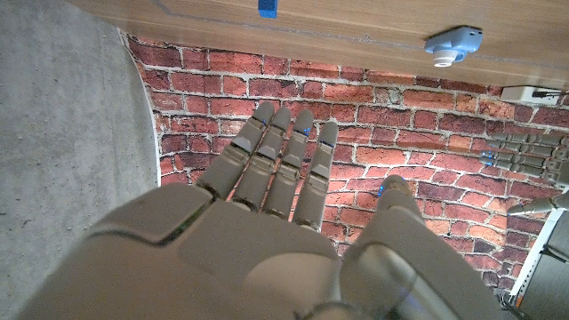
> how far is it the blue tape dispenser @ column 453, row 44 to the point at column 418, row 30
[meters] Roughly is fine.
About 0.06 m, straight-line.
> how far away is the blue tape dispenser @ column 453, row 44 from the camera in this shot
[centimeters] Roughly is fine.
34 cm.
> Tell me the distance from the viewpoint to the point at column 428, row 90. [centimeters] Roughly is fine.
About 72 cm.
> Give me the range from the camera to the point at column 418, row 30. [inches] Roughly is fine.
Approximately 14 in.
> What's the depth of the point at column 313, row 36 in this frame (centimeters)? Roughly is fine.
I'd say 46 cm.
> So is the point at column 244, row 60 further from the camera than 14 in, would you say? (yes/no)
yes
